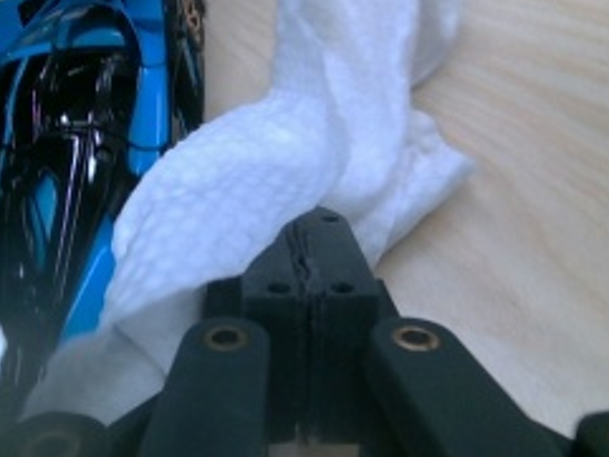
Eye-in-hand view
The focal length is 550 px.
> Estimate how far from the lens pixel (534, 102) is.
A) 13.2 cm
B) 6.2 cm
A
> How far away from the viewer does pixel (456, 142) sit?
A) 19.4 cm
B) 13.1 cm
B
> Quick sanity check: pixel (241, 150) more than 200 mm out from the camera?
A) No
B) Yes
A
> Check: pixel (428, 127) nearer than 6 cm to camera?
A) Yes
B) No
B
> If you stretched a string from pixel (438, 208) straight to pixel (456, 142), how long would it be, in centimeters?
2.0 cm
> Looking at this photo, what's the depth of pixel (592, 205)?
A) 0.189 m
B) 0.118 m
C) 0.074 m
B
